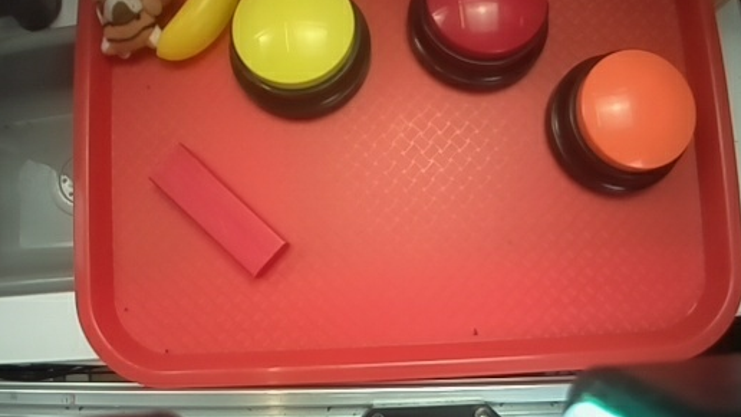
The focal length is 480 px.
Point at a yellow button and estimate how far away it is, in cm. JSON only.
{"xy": [293, 23], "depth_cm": 25.7}
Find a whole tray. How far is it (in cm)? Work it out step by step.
Pixel: (412, 341)
Edge pixels: (75, 155), (733, 151)
Size in pixels = sqrt((733 - 75)^2 + (155 - 151)^2) = 658 px
Actual size: about 41.3 cm
Distance from the camera = focal length * actual size / size in pixels = 480 * 41.3 / 658 = 30.1 cm
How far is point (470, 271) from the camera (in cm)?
29.1
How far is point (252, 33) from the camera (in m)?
0.259
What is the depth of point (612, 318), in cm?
29.0
